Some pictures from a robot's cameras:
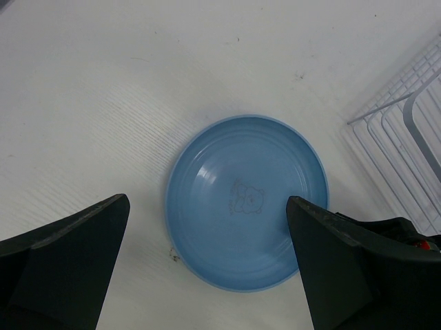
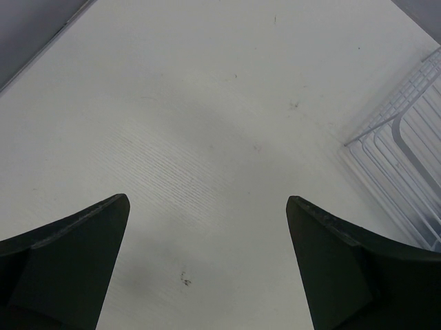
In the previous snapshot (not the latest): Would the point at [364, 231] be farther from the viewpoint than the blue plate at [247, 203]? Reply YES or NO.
NO
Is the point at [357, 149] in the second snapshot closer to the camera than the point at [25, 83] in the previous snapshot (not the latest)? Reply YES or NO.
NO
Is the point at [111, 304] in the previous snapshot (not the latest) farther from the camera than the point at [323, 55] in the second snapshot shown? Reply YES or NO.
NO
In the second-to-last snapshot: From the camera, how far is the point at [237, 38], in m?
about 0.324 m
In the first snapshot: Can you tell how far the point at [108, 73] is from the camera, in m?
about 0.282 m
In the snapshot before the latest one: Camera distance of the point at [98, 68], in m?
about 0.279 m
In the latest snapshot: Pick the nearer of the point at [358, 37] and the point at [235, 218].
the point at [235, 218]
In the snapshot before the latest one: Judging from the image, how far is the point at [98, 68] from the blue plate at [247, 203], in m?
about 0.220 m
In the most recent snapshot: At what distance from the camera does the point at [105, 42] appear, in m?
about 0.324 m
